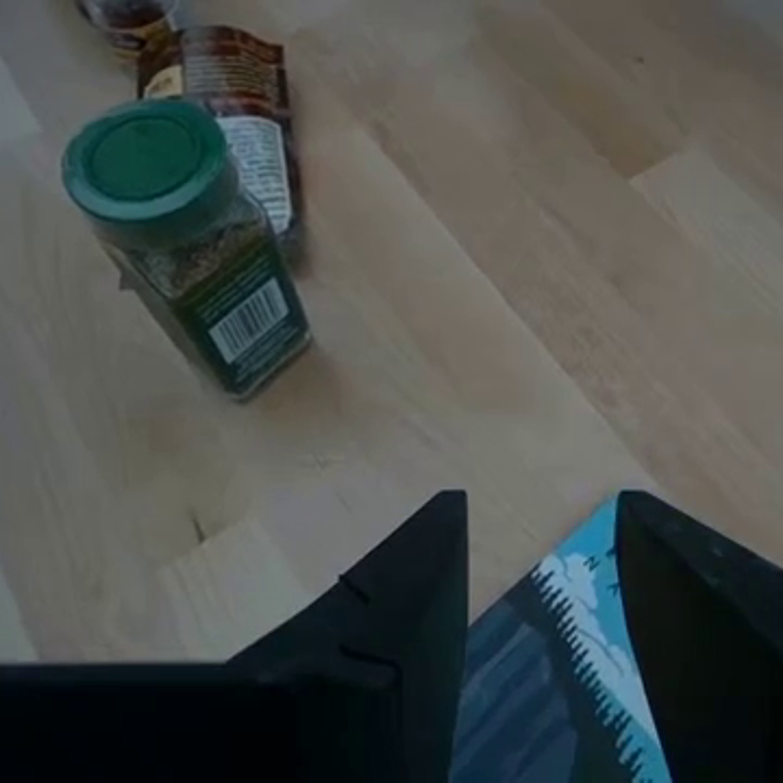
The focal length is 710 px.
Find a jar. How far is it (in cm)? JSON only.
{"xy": [181, 227], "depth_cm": 19.6}
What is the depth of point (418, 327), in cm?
29.6
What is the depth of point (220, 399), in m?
0.28
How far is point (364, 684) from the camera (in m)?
0.05
